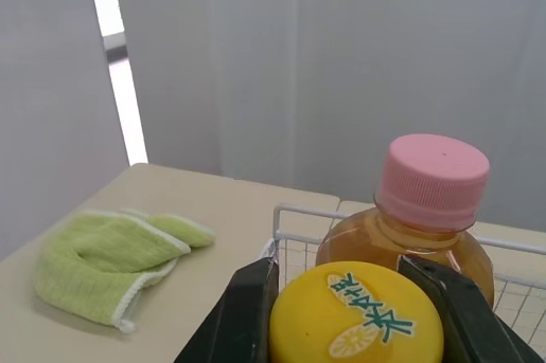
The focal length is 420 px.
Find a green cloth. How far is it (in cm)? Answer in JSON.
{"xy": [106, 260], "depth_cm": 46.8}
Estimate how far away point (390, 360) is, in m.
0.064
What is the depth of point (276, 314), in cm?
7.3
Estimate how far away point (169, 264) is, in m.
0.501
